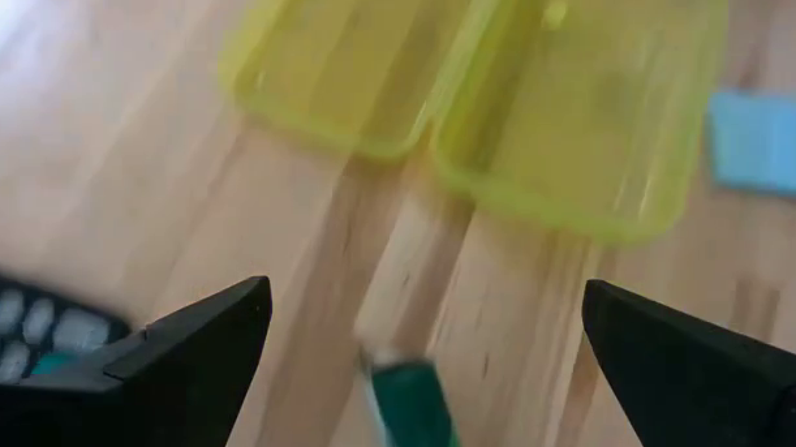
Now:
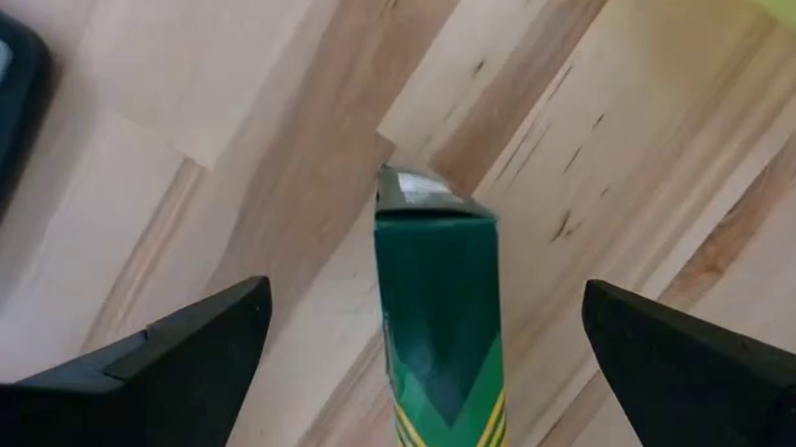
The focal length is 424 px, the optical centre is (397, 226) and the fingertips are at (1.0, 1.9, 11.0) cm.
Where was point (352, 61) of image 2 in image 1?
[328, 294]
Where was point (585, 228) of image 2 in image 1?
[501, 363]
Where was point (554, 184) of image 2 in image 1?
[472, 338]
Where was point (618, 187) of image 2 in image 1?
[512, 332]
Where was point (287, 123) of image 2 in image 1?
[293, 335]
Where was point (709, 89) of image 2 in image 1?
[539, 270]
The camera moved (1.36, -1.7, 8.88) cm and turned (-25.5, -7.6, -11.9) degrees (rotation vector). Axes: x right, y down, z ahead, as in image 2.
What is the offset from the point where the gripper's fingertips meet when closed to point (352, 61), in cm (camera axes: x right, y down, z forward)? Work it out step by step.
In image 1: (328, 294)
Lens distortion: small
With the camera's turn undone = (328, 294) rotated by (25.5, 7.6, 11.9) degrees = (391, 92)
Shift in x = 391 − 352 = 39 px
Pixels from centre = 391 − 397 = -6 px
Depth = (focal length × move right − pixels from centre × move ahead) ÷ shift = (424 × 1.36 − (-6) × 8.88) ÷ 39 = (576.64 − (-53.28)) ÷ 39 = 629.92 ÷ 39 = 16.2 cm
Right of the camera = (x − centre x) × depth ÷ focal length = (352 − 397) × 16.2 ÷ 424 = -1.7 cm
Down from the camera = (y − centre y) × depth ÷ focal length = (61 − 226) × 16.2 ÷ 424 = -6.3 cm
From the fingertips = (right, down, depth) − fingertips = (-1.7, -6.3, 16.2) − (1.0, 1.9, 11.0) = (-2.7, -8.2, 5.2) cm
Between the fingers? no
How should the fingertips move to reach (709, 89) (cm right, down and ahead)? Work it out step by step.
In image 1: (539, 270)
Lens distortion: small
With the camera's turn undone = (539, 270) rotated by (25.5, 7.6, 11.9) degrees = (620, 112)
Shift in x = 620 − 709 = -89 px
Pixels from centre = 620 − 397 = 223 px
Depth = (focal length × move right − pixels from centre × move ahead) ÷ shift = (424 × 1.36 − 223 × 8.88) ÷ (-89) = (576.64 − 1980.24) ÷ (-89) = -1403.6 ÷ (-89) = 15.8 cm
Right of the camera ≈ 11.8 cm
Down from the camera ≈ -5.2 cm
From the fingertips = (right, down, depth) − fingertips = (11.8, -5.2, 15.8) − (1.0, 1.9, 11.0) = (10.8, -7.1, 4.8) cm
Between the fingers? no
